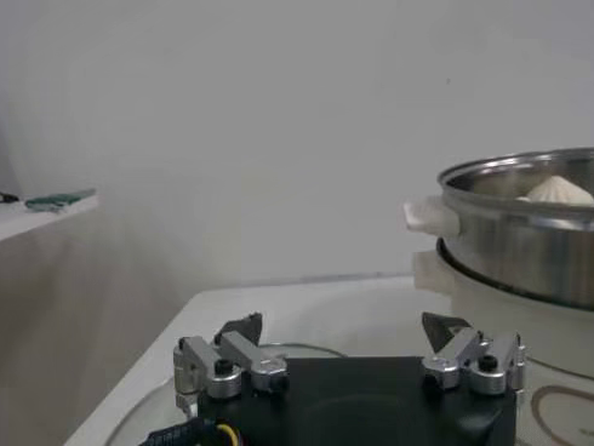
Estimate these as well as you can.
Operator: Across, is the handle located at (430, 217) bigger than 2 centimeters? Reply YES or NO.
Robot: YES
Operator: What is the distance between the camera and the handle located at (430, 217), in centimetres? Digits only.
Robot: 35.0
